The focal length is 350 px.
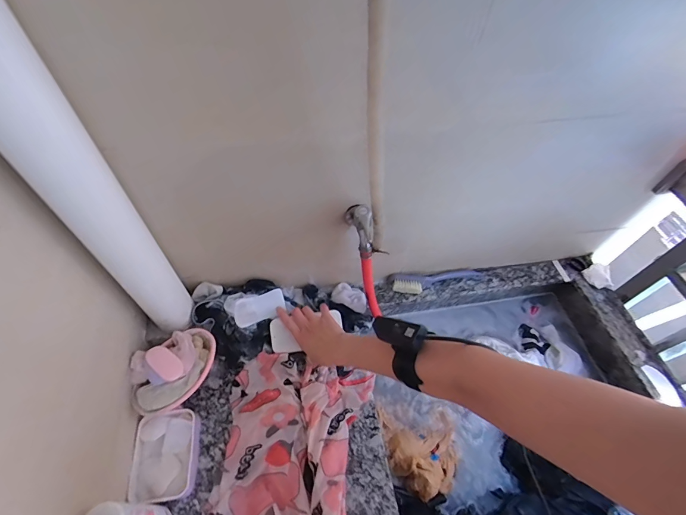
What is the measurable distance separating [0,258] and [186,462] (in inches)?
15.58

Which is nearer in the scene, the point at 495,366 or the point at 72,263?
the point at 495,366

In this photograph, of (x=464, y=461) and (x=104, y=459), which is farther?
(x=464, y=461)

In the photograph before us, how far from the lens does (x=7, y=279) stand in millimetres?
366

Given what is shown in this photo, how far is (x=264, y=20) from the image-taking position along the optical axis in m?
0.632

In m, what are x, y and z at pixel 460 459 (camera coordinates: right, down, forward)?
(0.240, 0.414, 0.723)

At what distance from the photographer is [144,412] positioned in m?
0.564

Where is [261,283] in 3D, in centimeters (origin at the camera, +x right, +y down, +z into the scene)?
(-16.2, 5.2, 70.4)

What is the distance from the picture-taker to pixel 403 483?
2.232 feet

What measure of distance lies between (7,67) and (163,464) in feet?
1.831

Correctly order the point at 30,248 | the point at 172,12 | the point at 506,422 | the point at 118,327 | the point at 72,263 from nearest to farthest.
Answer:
the point at 506,422, the point at 30,248, the point at 72,263, the point at 118,327, the point at 172,12

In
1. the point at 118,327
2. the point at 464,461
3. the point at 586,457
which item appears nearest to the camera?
the point at 586,457

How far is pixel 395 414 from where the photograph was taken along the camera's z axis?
30.20 inches

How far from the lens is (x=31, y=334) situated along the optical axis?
0.387m

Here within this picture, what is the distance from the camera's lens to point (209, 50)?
681 millimetres

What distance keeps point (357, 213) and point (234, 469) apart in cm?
45.6

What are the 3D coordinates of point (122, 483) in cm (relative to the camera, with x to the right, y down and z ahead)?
(-32.4, 33.2, 51.8)

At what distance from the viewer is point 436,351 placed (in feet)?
1.377

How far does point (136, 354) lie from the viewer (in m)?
0.588

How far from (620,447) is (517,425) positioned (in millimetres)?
88

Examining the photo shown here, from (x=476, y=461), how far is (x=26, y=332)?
0.779 meters

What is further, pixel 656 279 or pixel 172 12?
pixel 656 279

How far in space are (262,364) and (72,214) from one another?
389mm
